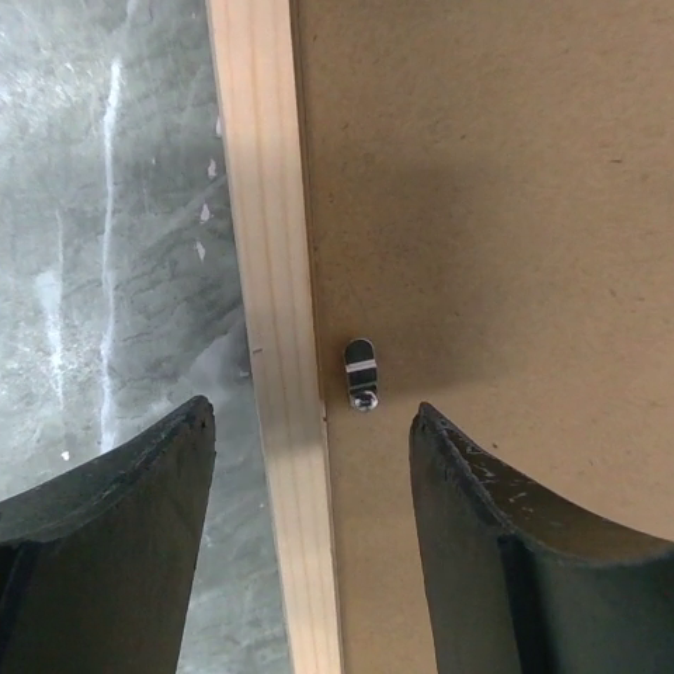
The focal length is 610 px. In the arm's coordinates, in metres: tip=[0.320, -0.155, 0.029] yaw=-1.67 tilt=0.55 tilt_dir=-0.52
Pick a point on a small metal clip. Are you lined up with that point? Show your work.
Small metal clip: pixel (361, 351)
Where the gripper would land: (305, 396)
Gap right in the picture: about 0.016 m
Gap up in the picture: about 0.009 m
Picture right, in the arm's axes = (cos(yaw), sin(yaw)) = (cos(-1.67), sin(-1.67)) = (-0.099, -0.995)
Picture up, in the arm's axes = (-sin(yaw), cos(yaw)) = (0.995, -0.099)
Move = gap right * picture right + gap up * picture up = 0.016 * (-0.099, -0.995) + 0.009 * (0.995, -0.099) = (0.007, -0.017) m
Target = tip + move = (0.320, -0.155) + (0.007, -0.017) = (0.327, -0.172) m
Distance to move = sqrt(0.007^2 + (-0.017)^2) = 0.018 m
Lined up (within 0.02 m)? 0.018 < 0.02, so yes
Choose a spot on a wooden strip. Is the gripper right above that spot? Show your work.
Wooden strip: pixel (270, 113)
Where the gripper would land: (305, 396)
Gap right in the picture: about -0.007 m
Gap up in the picture: about 0.069 m
Picture right, in the arm's axes = (cos(yaw), sin(yaw)) = (cos(-1.67), sin(-1.67)) = (-0.099, -0.995)
Picture up, in the arm's axes = (-sin(yaw), cos(yaw)) = (0.995, -0.099)
Move = gap right * picture right + gap up * picture up = -0.007 * (-0.099, -0.995) + 0.069 * (0.995, -0.099) = (0.069, 0.000) m
Target = tip + move = (0.320, -0.155) + (0.069, 0.000) = (0.389, -0.155) m
Distance to move = sqrt(0.069^2 + 0.000^2) = 0.069 m
Lined up (within 0.02 m)? 0.069 >= 0.02, so no
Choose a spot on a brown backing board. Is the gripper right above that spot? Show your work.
Brown backing board: pixel (621, 179)
Where the gripper would land: (305, 396)
Gap right in the picture: about 0.085 m
Gap up in the picture: about 0.053 m
Picture right, in the arm's axes = (cos(yaw), sin(yaw)) = (cos(-1.67), sin(-1.67)) = (-0.099, -0.995)
Picture up, in the arm's axes = (-sin(yaw), cos(yaw)) = (0.995, -0.099)
Move = gap right * picture right + gap up * picture up = 0.085 * (-0.099, -0.995) + 0.053 * (0.995, -0.099) = (0.044, -0.090) m
Target = tip + move = (0.320, -0.155) + (0.044, -0.090) = (0.364, -0.245) m
Distance to move = sqrt(0.044^2 + (-0.090)^2) = 0.100 m
Lined up (within 0.02 m)? 0.100 >= 0.02, so no
